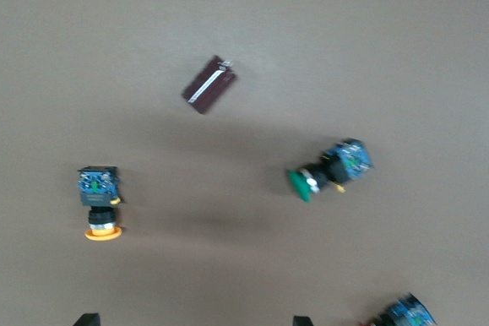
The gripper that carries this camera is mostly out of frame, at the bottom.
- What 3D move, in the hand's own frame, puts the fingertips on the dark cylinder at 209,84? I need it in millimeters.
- Shift 1 mm right, 155 mm up and 167 mm forward.
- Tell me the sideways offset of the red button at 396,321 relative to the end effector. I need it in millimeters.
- 227 mm right or so.
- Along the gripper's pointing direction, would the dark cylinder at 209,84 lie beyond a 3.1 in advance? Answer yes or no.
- Yes.
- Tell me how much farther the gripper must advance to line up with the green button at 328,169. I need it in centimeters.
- 18.1 cm along the approach axis.
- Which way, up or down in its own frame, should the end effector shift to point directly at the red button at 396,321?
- To aim directly at the red button at 396,321, the end effector must shift, in its own frame, down.
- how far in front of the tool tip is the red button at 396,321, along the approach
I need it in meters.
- Estimated 0.217 m.
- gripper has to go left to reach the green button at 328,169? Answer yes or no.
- No.
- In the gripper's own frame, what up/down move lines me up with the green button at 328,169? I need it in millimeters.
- For the arm to point straight at the green button at 328,169, its up/down shift in the gripper's frame is 75 mm up.
